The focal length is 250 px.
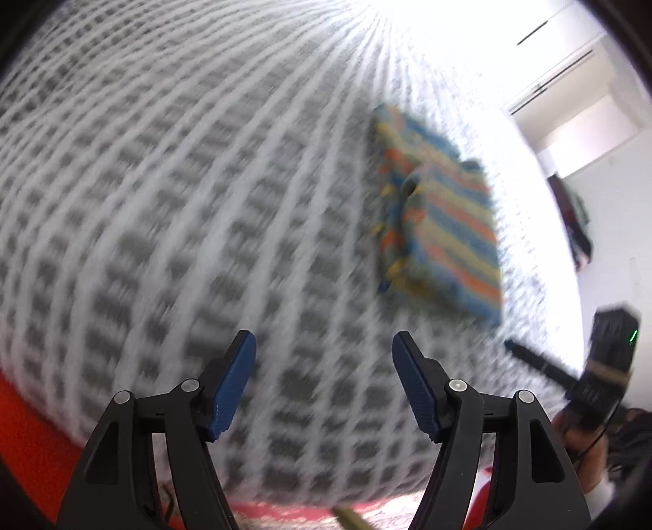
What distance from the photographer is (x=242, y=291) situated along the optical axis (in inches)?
5.10

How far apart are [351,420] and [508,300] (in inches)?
9.54

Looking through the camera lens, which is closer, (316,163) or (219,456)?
(219,456)

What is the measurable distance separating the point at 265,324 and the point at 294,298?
0.075ft

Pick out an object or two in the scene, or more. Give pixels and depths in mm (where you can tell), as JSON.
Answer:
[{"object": "folded garment", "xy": [440, 237]}, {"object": "red-orange cover", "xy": [25, 428]}, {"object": "doorway", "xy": [570, 121]}, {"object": "checked blanket", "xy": [163, 204], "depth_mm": 127}]

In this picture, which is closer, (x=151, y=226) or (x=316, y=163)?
(x=151, y=226)

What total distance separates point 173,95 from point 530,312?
497 mm

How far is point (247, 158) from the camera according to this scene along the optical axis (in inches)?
6.54

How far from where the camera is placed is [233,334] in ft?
0.392

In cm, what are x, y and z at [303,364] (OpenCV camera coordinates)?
(-1.1, 5.1, 13.0)

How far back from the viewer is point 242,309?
4.95 inches

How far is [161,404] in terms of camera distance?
0.203ft

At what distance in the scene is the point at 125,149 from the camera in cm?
12.6

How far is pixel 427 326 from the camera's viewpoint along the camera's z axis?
0.573 ft

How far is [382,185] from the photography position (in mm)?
217

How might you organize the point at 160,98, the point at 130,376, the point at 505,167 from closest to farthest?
the point at 130,376, the point at 160,98, the point at 505,167

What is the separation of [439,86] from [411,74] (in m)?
0.105

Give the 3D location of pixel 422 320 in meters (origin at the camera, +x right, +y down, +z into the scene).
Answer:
(0.075, 0.038, 0.175)
